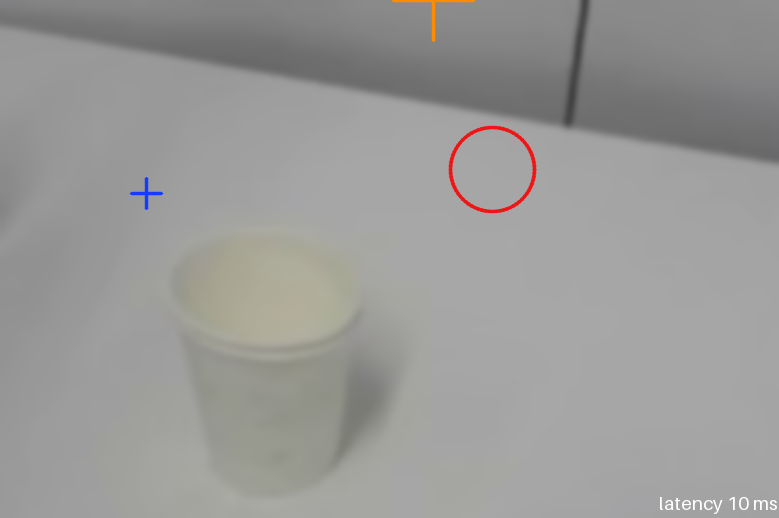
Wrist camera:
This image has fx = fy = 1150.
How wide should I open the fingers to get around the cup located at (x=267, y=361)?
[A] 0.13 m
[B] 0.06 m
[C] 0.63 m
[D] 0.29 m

B

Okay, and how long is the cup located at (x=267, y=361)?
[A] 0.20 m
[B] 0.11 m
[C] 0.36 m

B

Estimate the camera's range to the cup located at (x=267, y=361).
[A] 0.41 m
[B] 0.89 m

A

